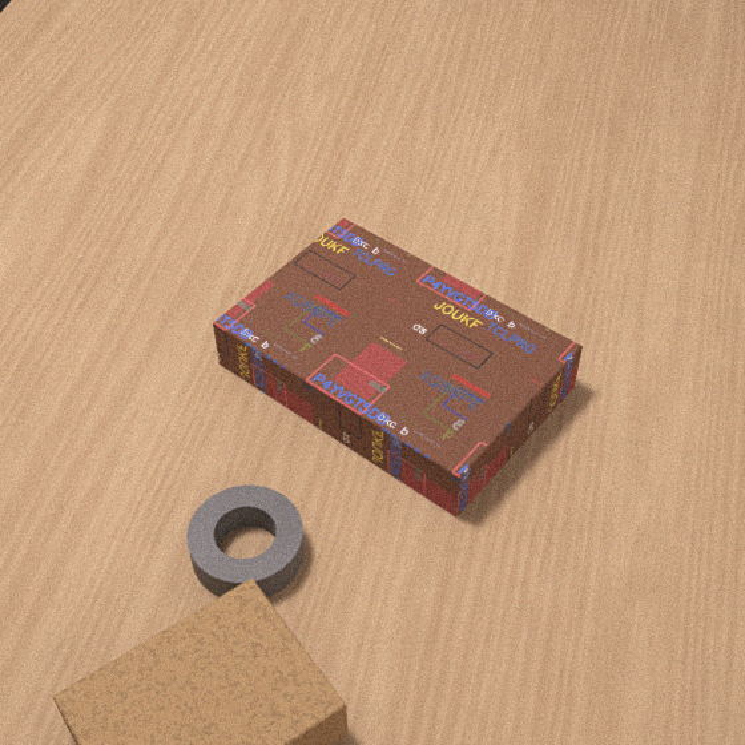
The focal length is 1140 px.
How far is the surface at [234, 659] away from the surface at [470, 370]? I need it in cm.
About 20.7 cm.

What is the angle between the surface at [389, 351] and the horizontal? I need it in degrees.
About 0 degrees.

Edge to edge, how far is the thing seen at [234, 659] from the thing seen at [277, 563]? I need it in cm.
About 0.6 cm.

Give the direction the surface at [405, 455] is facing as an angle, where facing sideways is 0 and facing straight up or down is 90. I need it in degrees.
About 0 degrees.

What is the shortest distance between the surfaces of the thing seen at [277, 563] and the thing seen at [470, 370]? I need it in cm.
About 5.6 cm.

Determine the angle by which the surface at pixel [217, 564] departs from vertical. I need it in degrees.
About 90 degrees.

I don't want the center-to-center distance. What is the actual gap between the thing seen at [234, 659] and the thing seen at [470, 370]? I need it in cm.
About 10.8 cm.

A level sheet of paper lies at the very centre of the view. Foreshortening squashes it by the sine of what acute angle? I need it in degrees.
About 49 degrees.

